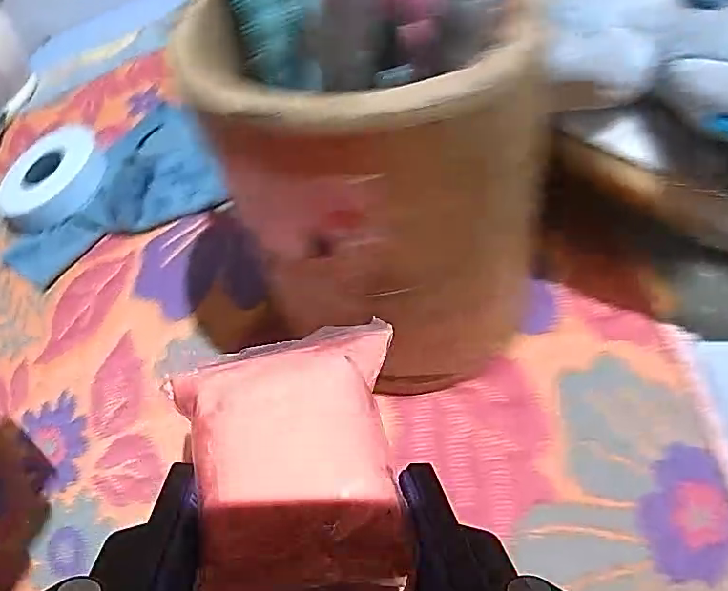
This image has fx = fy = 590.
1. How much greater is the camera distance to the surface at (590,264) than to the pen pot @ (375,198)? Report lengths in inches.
3.6 inches.
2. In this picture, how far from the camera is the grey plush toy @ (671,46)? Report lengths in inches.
6.1 inches.
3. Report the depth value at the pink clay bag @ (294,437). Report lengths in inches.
4.3 inches.
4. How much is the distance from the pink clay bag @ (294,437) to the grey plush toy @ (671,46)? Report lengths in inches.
6.3 inches.
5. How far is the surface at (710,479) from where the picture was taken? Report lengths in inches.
6.4 inches.
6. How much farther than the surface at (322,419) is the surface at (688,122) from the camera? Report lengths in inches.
1.7 inches.
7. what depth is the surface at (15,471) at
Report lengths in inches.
8.1 inches.
